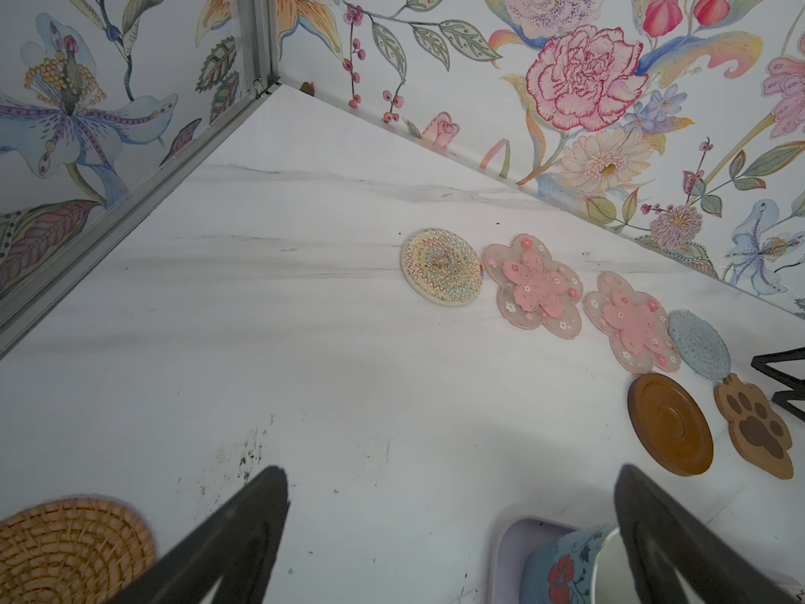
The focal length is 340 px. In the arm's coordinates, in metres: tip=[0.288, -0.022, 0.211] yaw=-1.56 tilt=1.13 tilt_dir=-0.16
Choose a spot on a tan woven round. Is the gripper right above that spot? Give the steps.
Tan woven round: at (69, 550)
Where the gripper would land: (357, 535)
Error right in the picture ≈ -0.162 m
Error up in the picture ≈ -0.008 m
Picture right, in the arm's axes = (cos(yaw), sin(yaw)) = (cos(-1.56), sin(-1.56)) = (0.011, -1.000)
Picture up, in the arm's axes = (-sin(yaw), cos(yaw)) = (1.000, 0.011)
Move = error right * picture right + error up * picture up = -0.162 * (0.011, -1.000) + (-0.008) * (1.000, 0.011) = (-0.010, 0.162) m
Goal = tip + move = (0.288, -0.022) + (-0.010, 0.162) = (0.278, 0.140) m
Length of the move = sqrt((-0.010)^2 + 0.162^2) = 0.162 m
Lined up (within 0.02 m)? 0.162 >= 0.02, so no
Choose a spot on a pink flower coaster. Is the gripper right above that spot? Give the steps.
Pink flower coaster: at (542, 290)
Where the gripper would land: (357, 535)
Error right in the picture ≈ 0.200 m
Error up in the picture ≈ 0.252 m
Picture right, in the arm's axes = (cos(yaw), sin(yaw)) = (cos(-1.56), sin(-1.56)) = (0.011, -1.000)
Picture up, in the arm's axes = (-sin(yaw), cos(yaw)) = (1.000, 0.011)
Move = error right * picture right + error up * picture up = 0.200 * (0.011, -1.000) + 0.252 * (1.000, 0.011) = (0.254, -0.197) m
Goal = tip + move = (0.288, -0.022) + (0.254, -0.197) = (0.542, -0.219) m
Length of the move = sqrt(0.254^2 + (-0.197)^2) = 0.321 m
Lined up (within 0.02 m)? 0.321 >= 0.02, so no
